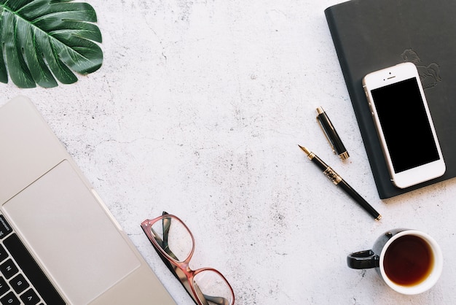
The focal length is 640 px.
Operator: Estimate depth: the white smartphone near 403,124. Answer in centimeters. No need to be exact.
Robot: The depth is 67 centimeters.
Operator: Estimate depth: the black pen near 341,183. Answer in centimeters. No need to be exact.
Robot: The depth is 69 centimeters.
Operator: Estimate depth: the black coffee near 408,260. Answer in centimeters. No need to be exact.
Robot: The depth is 66 centimeters.
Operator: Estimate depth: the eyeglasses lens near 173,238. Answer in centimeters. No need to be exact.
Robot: The depth is 69 centimeters.
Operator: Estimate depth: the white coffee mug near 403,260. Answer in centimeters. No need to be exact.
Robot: The depth is 66 centimeters.
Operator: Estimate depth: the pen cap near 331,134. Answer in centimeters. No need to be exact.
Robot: The depth is 69 centimeters.
